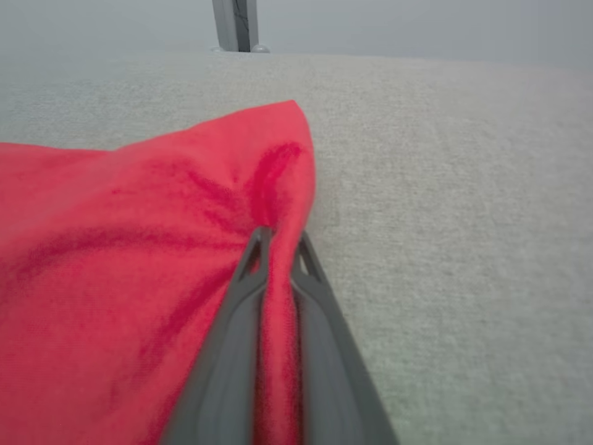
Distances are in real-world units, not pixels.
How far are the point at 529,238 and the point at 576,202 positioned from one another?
0.148ft

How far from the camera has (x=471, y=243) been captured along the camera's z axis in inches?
5.33

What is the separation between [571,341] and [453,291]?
0.143 ft

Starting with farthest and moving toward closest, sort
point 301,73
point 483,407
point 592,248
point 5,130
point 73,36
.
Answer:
point 73,36 > point 301,73 > point 5,130 > point 592,248 > point 483,407

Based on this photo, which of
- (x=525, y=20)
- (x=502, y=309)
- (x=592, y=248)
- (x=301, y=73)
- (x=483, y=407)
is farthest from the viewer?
(x=525, y=20)

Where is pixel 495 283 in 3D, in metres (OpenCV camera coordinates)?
(0.080, 0.024, 0.124)

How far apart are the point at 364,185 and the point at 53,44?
2.464ft

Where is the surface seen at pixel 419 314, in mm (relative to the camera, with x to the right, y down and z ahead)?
(46, 34, 114)

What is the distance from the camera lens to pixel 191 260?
0.367 feet

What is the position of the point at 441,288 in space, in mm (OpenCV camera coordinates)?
(57, 26, 121)

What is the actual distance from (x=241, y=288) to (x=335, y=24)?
2.022ft

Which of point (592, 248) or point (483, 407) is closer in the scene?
point (483, 407)

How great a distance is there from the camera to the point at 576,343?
11.1cm

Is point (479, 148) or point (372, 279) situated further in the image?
point (479, 148)

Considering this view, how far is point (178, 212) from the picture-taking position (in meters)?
0.114

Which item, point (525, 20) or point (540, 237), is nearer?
point (540, 237)

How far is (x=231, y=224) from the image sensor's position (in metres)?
0.118

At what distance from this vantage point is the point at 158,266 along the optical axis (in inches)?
4.32

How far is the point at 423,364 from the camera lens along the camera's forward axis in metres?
0.104

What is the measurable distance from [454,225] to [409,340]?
6.2 centimetres

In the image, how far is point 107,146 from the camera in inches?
6.65

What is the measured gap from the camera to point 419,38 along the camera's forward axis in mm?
559

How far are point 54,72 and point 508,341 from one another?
0.361 metres
